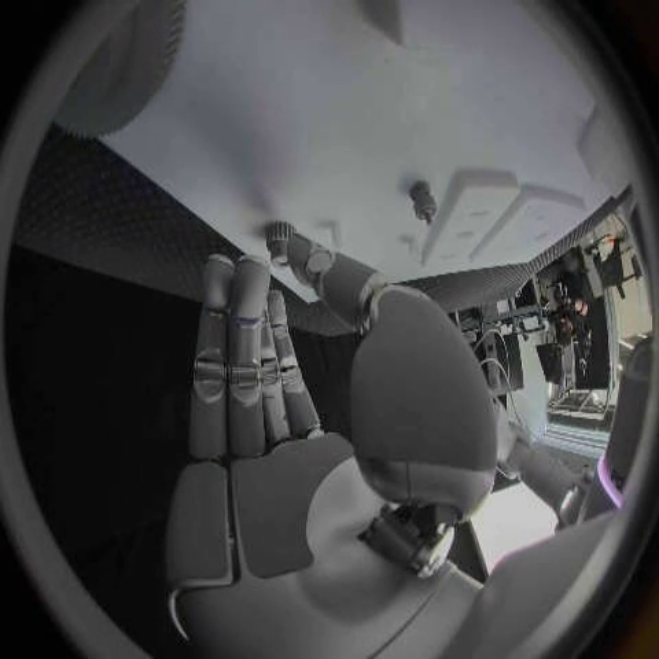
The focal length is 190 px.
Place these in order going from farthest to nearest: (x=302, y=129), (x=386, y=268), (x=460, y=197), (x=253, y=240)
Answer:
(x=386, y=268), (x=253, y=240), (x=460, y=197), (x=302, y=129)

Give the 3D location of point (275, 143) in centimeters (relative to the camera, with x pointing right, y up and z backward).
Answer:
(-2.2, 6.7, -6.6)

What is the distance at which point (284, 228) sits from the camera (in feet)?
0.37

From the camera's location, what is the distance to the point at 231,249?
5.40 inches

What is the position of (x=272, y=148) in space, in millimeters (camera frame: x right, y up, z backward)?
(-24, 67, -68)

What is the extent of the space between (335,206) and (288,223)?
3.3cm

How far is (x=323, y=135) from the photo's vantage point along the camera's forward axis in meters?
0.07

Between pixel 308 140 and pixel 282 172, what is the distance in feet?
0.07

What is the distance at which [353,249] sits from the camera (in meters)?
0.16

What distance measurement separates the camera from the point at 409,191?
0.10m

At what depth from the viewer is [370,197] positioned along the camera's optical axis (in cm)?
10.3

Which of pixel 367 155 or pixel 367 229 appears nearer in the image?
pixel 367 155

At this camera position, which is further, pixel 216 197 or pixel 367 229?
pixel 367 229

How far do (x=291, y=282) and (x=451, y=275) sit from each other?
0.773 feet

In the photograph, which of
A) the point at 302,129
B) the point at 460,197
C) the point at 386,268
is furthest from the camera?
the point at 386,268

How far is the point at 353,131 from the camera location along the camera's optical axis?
6.4 cm

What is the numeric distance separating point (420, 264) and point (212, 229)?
20.6cm

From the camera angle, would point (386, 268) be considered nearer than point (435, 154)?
No

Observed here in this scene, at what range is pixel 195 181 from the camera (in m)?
0.07

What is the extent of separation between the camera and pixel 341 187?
0.10 meters

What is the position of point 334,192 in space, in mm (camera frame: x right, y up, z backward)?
(6, 65, -98)

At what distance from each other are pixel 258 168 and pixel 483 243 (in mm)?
206

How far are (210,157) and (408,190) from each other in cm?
11.2
